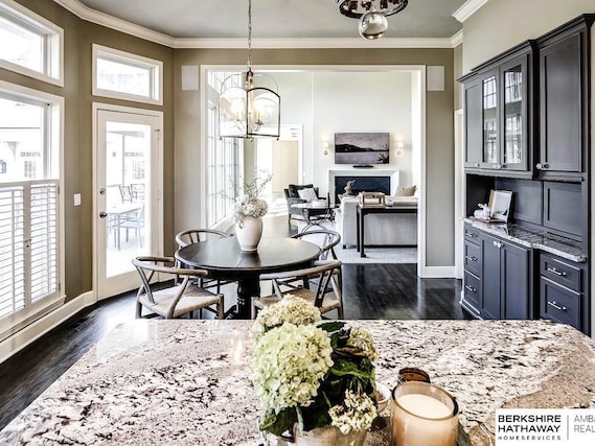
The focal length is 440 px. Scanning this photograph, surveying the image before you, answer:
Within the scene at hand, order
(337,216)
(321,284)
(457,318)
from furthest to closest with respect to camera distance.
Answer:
1. (337,216)
2. (457,318)
3. (321,284)

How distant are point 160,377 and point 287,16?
459cm

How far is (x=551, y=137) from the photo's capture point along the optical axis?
122 inches

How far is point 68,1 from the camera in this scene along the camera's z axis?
14.3 ft

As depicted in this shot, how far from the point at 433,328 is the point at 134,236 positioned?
4.73 m

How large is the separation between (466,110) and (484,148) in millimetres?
601

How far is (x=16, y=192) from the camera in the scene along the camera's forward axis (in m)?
3.64

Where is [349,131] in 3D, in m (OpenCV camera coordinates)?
(1.50, -2.63, 12.64)

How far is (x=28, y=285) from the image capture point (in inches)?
152

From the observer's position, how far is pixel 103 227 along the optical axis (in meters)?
5.07

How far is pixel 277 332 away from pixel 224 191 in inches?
364

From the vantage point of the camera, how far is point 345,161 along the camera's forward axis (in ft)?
41.2

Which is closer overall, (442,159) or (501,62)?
(501,62)

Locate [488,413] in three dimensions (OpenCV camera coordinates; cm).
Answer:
(43, 42, 98)

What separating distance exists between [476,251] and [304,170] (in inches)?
352

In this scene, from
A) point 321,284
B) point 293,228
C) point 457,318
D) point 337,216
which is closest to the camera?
point 321,284

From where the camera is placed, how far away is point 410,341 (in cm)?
140

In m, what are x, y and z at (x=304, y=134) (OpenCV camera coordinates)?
(0.21, -2.57, 12.81)

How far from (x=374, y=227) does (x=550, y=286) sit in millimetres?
4932

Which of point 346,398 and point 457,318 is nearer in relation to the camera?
point 346,398

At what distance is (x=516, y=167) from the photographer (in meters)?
3.52

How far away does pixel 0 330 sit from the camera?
11.5 ft

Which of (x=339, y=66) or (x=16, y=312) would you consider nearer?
(x=16, y=312)
